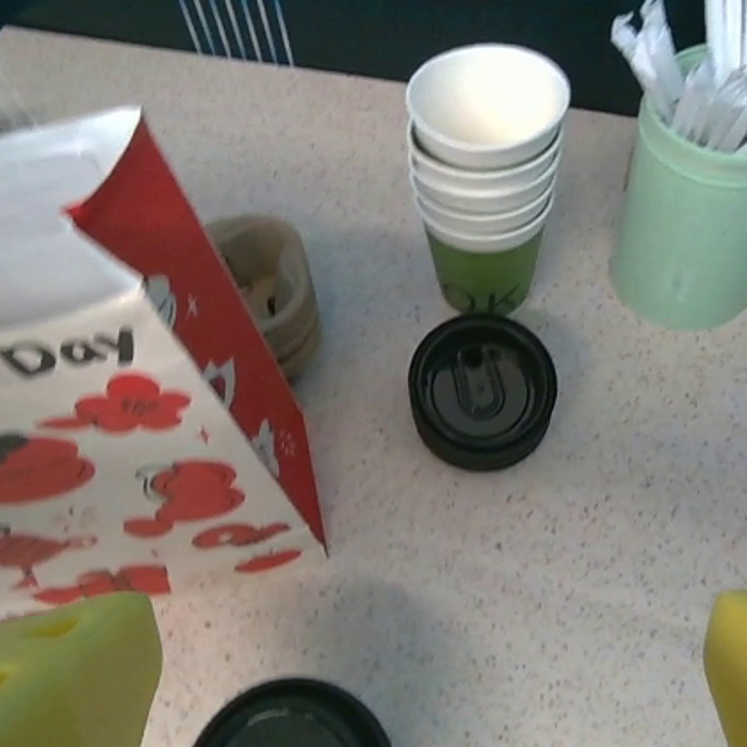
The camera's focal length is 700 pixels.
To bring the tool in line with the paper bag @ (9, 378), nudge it left.
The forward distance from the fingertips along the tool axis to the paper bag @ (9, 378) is 134mm.
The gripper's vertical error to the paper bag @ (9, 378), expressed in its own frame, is 32mm down.
